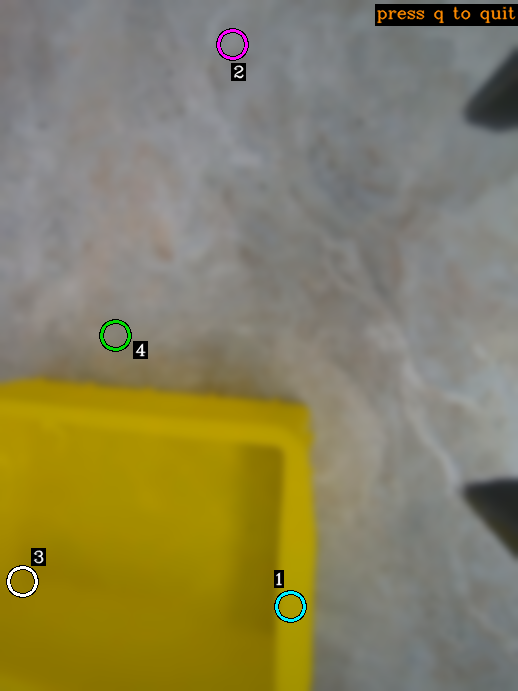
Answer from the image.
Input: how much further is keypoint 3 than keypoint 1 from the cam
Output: Something like 5.2 in.
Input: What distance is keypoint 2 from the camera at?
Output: Depth: 9.3 in.
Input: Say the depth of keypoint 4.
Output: 11.5 in or so.
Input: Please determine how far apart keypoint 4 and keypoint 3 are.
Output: 8.3 in
